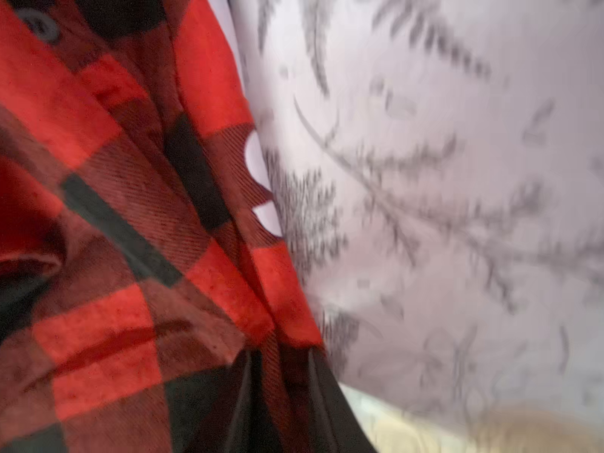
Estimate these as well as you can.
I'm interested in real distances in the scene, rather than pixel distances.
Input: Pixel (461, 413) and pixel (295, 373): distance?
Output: 5.4 centimeters
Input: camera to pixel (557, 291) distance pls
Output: 7.6 centimeters
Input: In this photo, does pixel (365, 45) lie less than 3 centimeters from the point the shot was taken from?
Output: no
